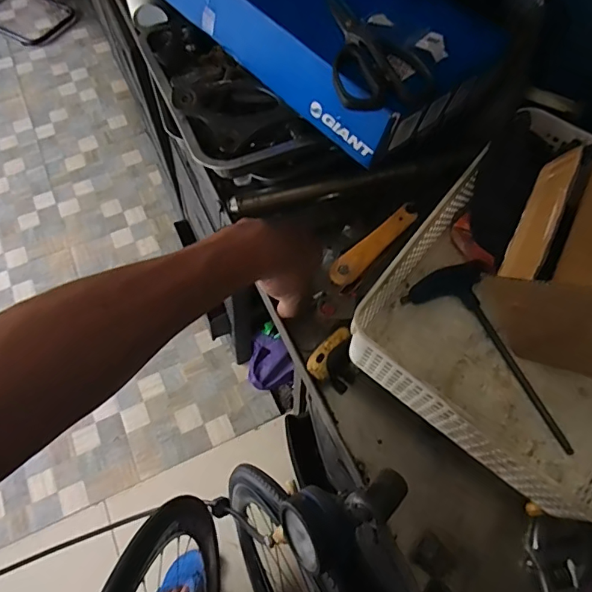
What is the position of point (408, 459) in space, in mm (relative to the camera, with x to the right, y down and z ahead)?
(106, 154, 447)

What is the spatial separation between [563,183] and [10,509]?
1.388 meters

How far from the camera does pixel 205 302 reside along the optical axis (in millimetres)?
351

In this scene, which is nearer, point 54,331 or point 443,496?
point 54,331

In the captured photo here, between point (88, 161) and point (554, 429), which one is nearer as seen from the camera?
point (554, 429)

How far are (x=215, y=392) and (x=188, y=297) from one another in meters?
1.069

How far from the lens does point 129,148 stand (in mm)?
1741

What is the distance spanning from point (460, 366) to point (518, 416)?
6.6 cm

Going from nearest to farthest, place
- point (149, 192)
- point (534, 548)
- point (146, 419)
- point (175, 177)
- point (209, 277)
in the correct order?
point (209, 277) < point (534, 548) < point (175, 177) < point (146, 419) < point (149, 192)

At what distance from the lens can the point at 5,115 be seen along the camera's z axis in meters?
1.821

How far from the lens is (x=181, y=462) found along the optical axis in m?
1.260

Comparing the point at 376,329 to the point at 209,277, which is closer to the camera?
the point at 209,277

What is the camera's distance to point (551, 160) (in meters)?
0.419

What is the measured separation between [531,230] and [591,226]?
0.042 m

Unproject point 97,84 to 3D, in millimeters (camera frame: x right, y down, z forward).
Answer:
(-791, -844, 1898)

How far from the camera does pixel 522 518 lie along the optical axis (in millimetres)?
420

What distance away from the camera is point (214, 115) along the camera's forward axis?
50.8 centimetres

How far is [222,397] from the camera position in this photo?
4.428 ft

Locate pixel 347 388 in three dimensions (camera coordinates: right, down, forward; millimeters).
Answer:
(52, 93, 479)

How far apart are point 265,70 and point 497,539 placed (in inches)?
19.60

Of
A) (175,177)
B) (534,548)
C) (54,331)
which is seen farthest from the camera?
(175,177)

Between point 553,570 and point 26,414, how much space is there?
1.379ft

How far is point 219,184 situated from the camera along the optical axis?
23.45 inches
